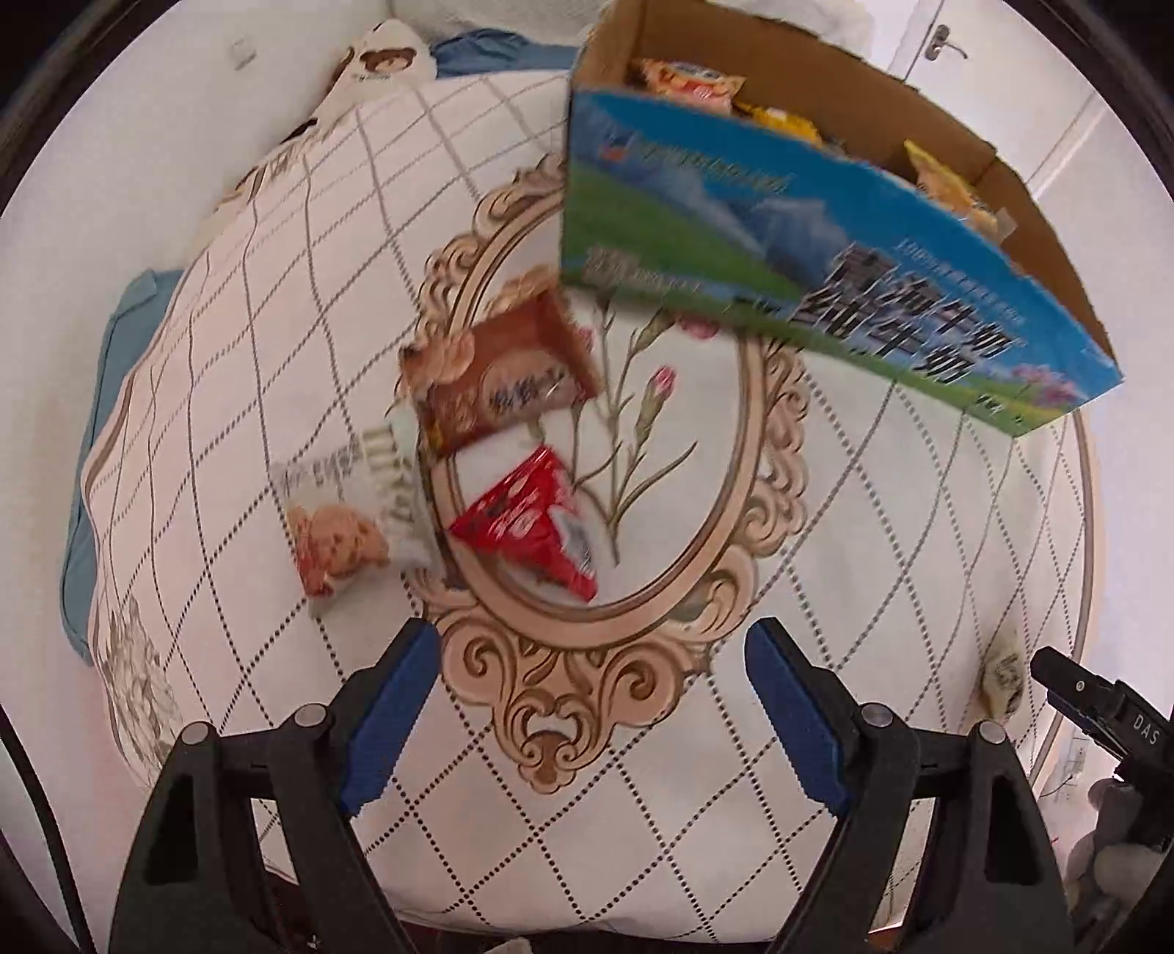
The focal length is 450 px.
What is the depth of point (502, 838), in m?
0.172
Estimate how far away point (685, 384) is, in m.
0.206
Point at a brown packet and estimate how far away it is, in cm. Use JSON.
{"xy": [507, 374], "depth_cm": 20.0}
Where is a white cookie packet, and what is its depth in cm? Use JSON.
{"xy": [344, 514], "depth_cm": 18.9}
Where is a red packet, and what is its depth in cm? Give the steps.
Location: (529, 521)
Edges: (495, 485), (592, 597)
Span in the image = √((592 − 495)² + (597 − 485)²) = 148 px
True span ≈ 6.4 cm
Depth = focal length × true span ÷ span in the image = 450 × 6.4 ÷ 148 = 19.5 cm
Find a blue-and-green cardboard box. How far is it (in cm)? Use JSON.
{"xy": [807, 243], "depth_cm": 12.9}
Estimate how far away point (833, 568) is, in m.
0.187
